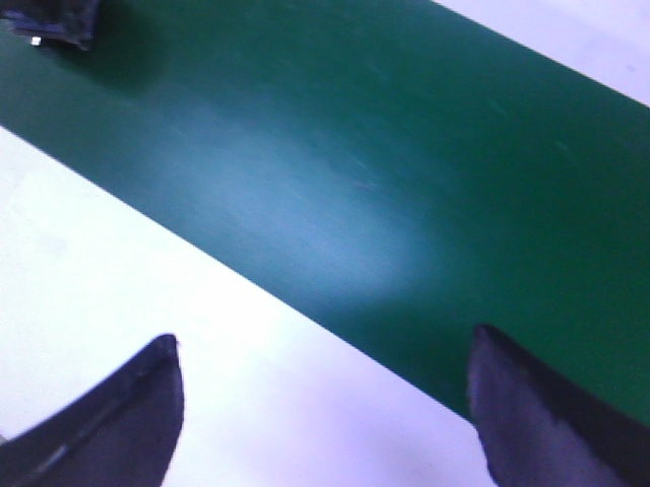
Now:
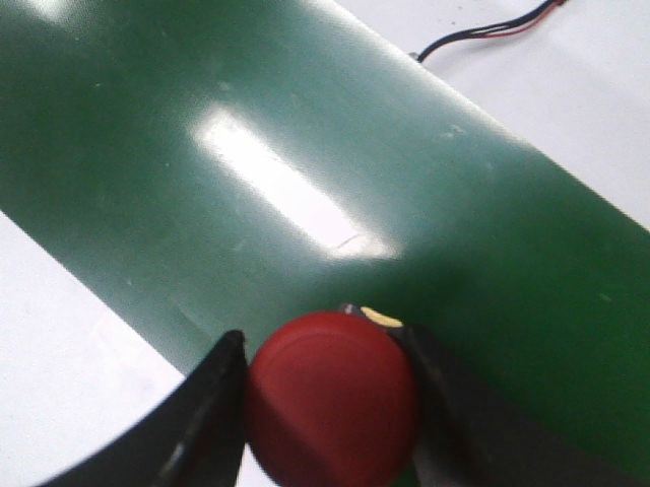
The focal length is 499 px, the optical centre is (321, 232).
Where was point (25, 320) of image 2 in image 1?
out of view
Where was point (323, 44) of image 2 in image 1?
out of view
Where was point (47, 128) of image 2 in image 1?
out of view
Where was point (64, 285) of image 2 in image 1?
out of view
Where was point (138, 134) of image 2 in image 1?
out of view
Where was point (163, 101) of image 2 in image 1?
out of view
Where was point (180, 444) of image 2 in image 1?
on the gripper
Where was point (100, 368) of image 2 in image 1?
[24, 236]
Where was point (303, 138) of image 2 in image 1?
out of view
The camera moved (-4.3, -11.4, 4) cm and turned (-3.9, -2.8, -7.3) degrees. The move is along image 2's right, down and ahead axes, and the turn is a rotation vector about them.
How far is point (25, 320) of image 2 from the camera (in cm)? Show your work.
In image 1: out of view, so can't triangulate
Depth ≈ 28.4 cm
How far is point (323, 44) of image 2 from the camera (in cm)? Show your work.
In image 1: out of view, so can't triangulate
Depth ≈ 19.7 cm
